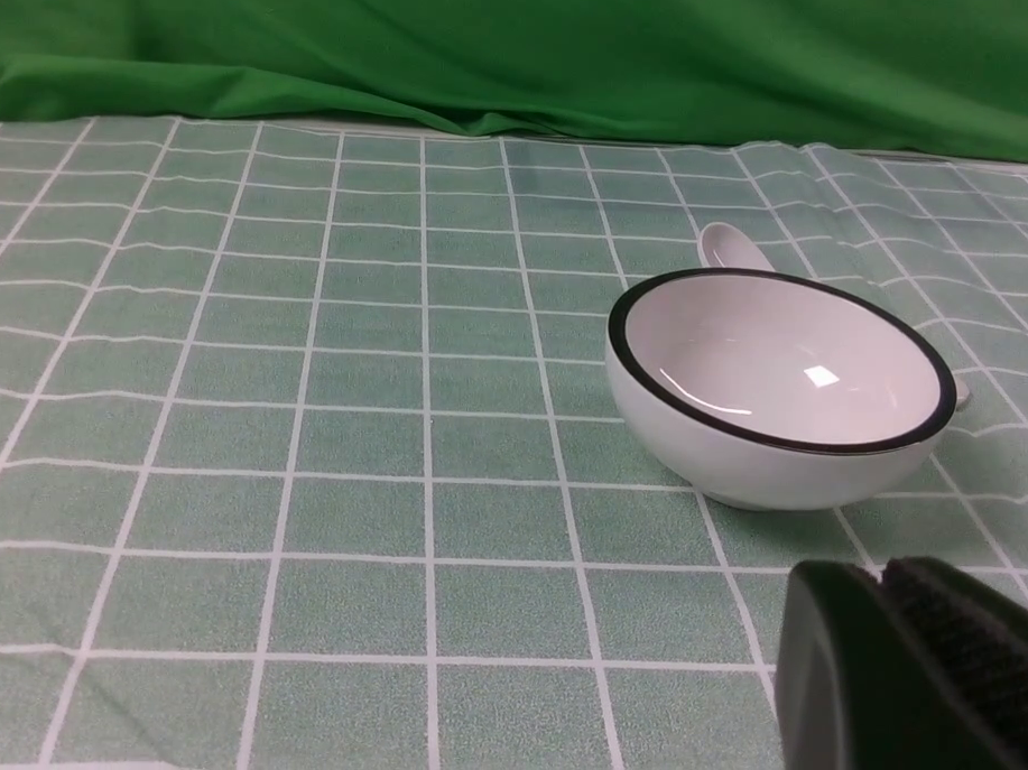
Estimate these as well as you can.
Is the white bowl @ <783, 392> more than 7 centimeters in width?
Yep

